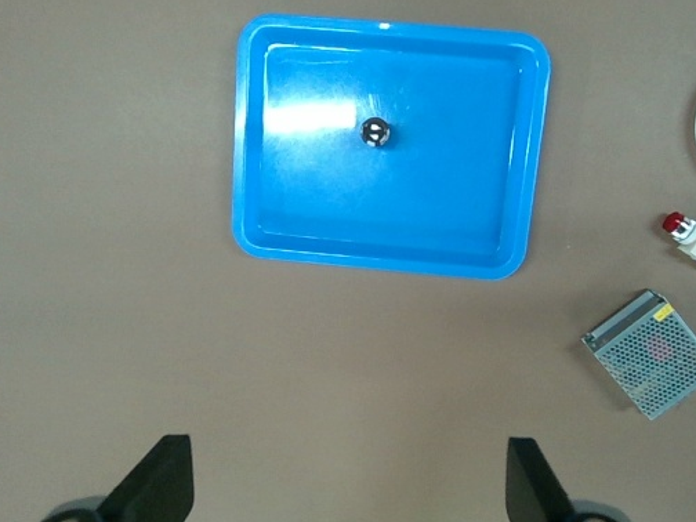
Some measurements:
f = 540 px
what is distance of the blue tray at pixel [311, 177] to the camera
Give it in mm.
624 millimetres
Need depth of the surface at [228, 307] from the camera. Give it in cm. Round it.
66 centimetres
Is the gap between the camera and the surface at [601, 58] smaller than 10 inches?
No
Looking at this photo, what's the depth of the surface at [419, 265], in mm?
602 millimetres
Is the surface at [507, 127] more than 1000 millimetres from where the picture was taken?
No
